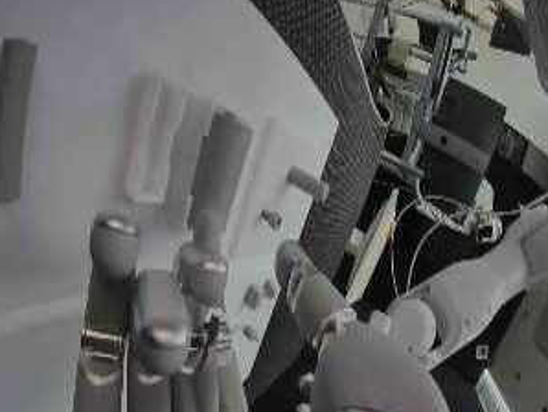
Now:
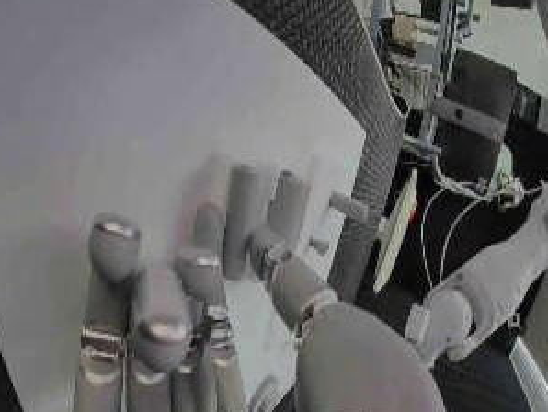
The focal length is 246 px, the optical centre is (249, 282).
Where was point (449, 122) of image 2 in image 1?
[434, 147]
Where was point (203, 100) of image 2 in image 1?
[139, 20]
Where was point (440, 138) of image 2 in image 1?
[423, 162]
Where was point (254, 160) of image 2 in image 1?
[194, 98]
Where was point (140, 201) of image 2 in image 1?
[60, 104]
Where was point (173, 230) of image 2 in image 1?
[93, 145]
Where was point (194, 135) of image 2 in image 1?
[124, 51]
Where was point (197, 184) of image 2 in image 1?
[124, 103]
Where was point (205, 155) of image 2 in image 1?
[135, 75]
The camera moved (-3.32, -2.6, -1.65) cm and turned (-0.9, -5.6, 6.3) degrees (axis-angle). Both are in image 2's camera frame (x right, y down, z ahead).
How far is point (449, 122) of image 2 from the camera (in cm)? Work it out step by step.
In image 1: (434, 147)
Lens distortion: too large to triangulate
Depth ≈ 80.0 cm
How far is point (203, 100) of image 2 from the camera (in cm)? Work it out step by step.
In image 1: (139, 20)
Lens distortion: too large to triangulate
Depth ≈ 10.7 cm
